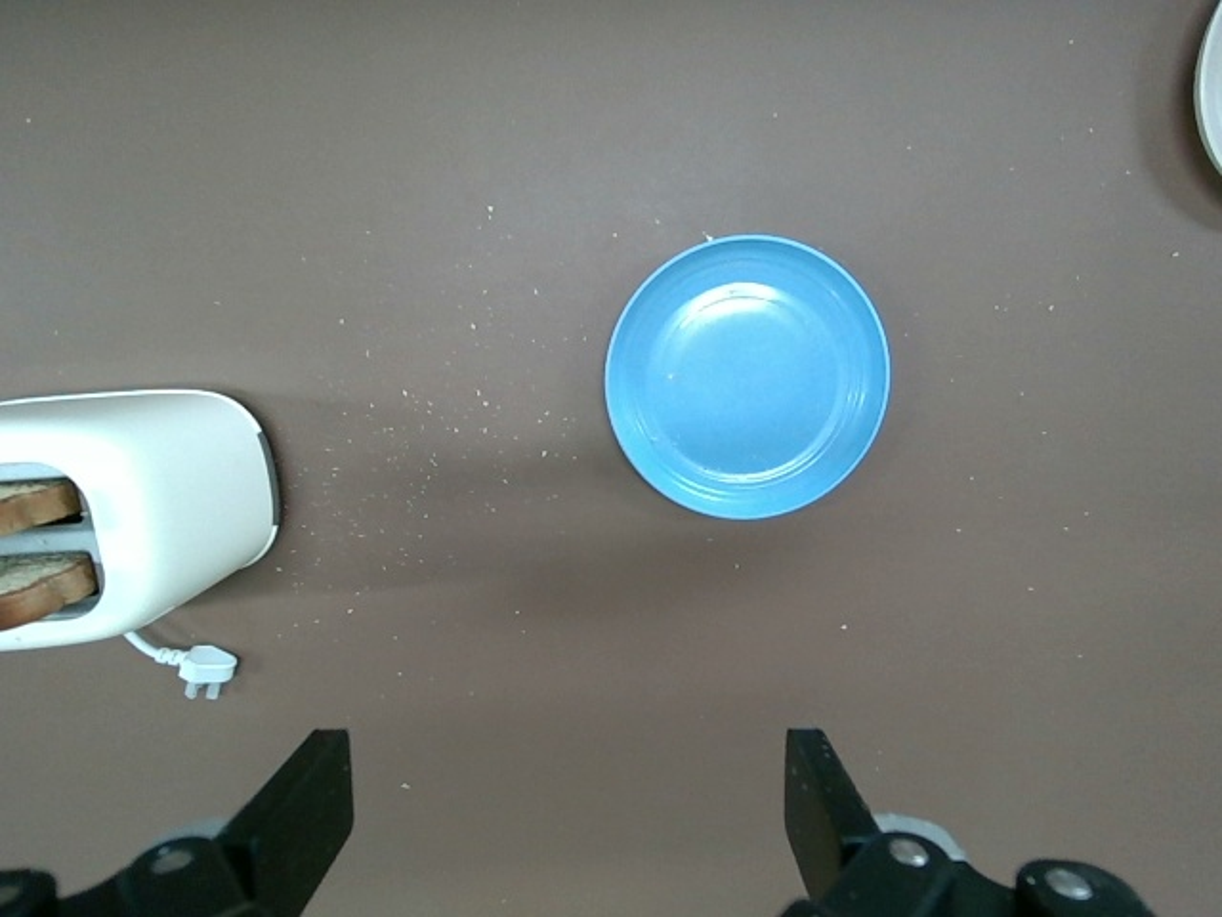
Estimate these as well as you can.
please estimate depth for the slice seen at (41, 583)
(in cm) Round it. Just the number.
37
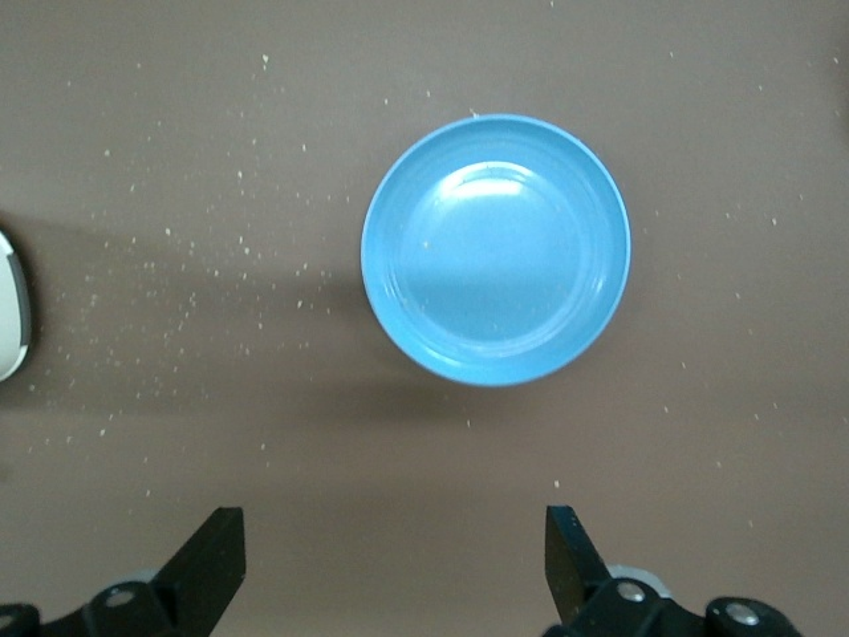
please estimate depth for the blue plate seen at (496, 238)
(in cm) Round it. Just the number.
39
